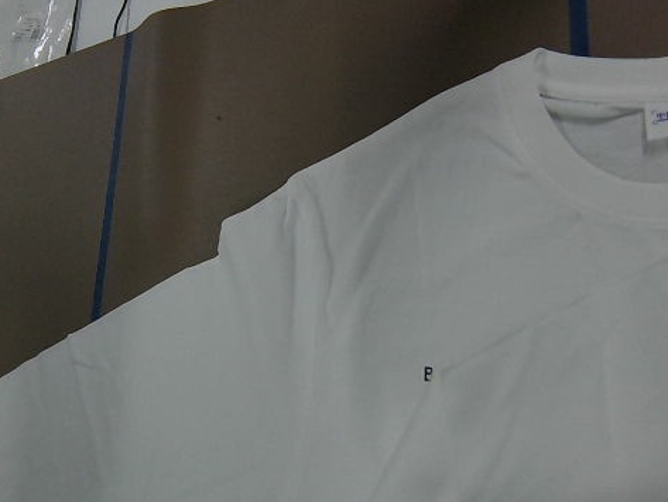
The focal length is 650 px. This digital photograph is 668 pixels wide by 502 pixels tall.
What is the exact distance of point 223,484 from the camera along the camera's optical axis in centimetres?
44.7

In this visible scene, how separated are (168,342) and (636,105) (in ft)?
1.167

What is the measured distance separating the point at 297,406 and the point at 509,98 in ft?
0.782

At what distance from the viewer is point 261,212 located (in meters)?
0.485

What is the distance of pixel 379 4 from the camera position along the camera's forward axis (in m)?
0.480

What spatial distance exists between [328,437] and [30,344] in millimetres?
324

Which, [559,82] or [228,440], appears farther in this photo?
[228,440]

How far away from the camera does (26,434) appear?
0.559 meters

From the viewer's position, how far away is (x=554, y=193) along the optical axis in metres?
0.385

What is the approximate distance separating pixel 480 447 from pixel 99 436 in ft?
1.016

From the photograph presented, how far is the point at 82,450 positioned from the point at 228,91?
0.318 metres

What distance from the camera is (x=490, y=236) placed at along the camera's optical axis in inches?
15.64

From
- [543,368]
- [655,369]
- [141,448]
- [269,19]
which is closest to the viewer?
[655,369]

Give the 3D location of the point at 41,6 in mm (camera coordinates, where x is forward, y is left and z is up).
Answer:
(892, 409, 343)

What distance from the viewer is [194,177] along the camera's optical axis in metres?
0.530

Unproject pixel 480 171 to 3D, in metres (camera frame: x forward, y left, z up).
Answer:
(0.410, -0.090, 0.049)

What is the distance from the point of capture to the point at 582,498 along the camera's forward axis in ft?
1.148

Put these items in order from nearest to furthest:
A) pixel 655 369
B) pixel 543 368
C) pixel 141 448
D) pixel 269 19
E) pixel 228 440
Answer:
pixel 655 369 → pixel 543 368 → pixel 228 440 → pixel 141 448 → pixel 269 19

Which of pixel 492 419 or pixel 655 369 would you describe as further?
pixel 492 419

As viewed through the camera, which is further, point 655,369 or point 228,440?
point 228,440

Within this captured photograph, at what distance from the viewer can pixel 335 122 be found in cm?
47.5

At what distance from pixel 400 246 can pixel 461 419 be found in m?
0.113

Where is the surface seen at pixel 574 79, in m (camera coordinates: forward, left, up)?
(0.394, -0.140, 0.100)
